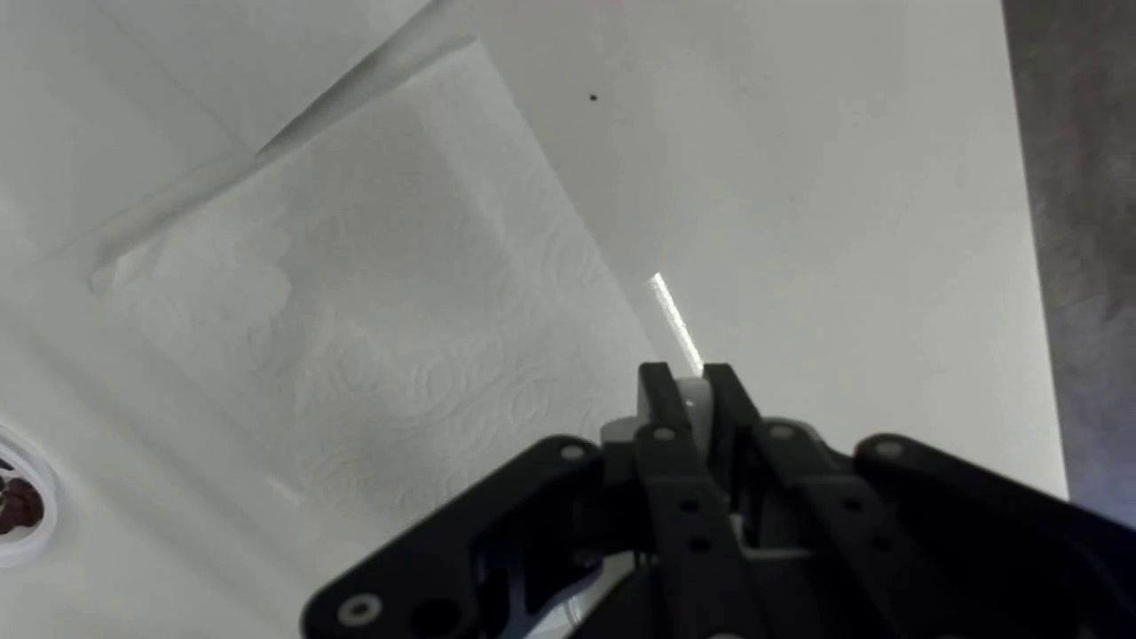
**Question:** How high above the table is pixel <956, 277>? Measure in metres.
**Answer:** 0.000

